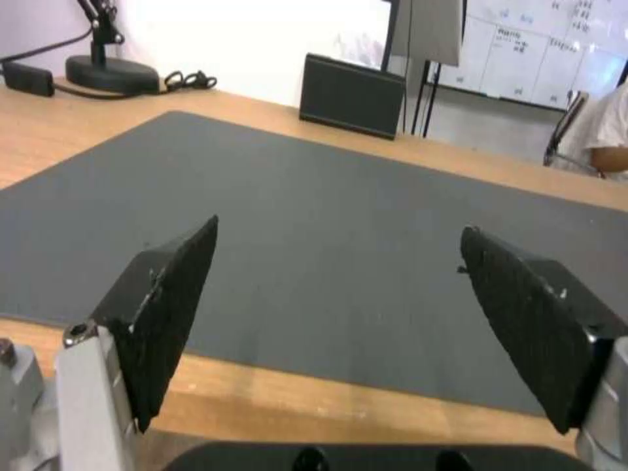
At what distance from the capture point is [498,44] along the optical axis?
2.620 meters

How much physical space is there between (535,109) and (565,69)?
299 millimetres

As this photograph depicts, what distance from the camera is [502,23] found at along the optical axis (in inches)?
101.27

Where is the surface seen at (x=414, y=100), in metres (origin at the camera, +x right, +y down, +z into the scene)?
(0.879, -0.906, 2.780)

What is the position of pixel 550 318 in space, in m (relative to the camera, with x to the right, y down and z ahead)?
(0.064, 0.016, 0.086)

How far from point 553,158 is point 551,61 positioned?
111.0 centimetres

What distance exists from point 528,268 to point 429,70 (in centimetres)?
290.8

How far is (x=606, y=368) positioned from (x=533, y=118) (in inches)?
138.53

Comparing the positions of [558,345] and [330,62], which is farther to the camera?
[330,62]

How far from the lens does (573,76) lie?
2.690m

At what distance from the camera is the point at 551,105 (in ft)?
9.056

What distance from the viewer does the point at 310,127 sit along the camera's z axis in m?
0.605

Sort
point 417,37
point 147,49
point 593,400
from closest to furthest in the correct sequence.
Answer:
point 593,400 < point 147,49 < point 417,37

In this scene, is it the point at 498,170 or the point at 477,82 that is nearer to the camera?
the point at 498,170

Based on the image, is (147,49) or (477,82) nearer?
(147,49)

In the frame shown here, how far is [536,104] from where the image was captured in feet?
9.072

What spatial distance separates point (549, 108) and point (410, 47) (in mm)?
1844

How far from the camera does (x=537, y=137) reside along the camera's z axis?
293.8cm

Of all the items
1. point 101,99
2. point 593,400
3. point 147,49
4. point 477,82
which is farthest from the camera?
point 477,82

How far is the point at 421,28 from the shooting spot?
163.5 centimetres

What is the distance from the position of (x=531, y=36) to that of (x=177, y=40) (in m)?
2.974

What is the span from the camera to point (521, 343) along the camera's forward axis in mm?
97

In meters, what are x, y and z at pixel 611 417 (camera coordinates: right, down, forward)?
(0.068, 0.031, 0.073)
